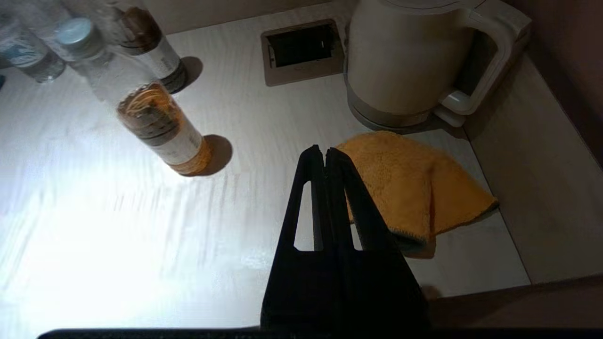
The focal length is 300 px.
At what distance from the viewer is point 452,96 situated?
36.0cm

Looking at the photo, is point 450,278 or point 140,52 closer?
point 450,278

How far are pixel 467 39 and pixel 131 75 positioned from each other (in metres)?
0.333

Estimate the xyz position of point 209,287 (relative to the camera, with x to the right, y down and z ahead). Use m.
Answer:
(-0.116, 0.144, 0.374)

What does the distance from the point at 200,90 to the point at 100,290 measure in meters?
0.328

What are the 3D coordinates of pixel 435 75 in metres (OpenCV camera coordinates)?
(0.143, -0.103, 0.332)

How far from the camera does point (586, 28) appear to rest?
24.0cm

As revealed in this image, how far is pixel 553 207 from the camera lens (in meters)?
0.286

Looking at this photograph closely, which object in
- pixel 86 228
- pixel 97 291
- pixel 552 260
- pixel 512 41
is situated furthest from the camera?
pixel 86 228

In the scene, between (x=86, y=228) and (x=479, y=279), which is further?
(x=86, y=228)

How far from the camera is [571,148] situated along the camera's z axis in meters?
0.251

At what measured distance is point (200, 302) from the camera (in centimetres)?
36.7

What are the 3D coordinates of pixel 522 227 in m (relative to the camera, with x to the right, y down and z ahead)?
(0.242, 0.063, 0.337)

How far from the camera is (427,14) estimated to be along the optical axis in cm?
27.3

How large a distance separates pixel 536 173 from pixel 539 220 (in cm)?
4.9

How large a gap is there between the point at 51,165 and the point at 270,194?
36.7 centimetres

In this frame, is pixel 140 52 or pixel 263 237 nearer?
pixel 263 237

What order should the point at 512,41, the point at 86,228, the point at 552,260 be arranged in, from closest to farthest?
the point at 512,41 → the point at 552,260 → the point at 86,228

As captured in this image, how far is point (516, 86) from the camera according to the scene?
30.0cm

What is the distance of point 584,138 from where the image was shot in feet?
0.788

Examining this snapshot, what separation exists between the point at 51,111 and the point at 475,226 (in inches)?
27.54

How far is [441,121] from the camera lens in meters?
0.431

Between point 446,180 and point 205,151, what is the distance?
32.2 centimetres
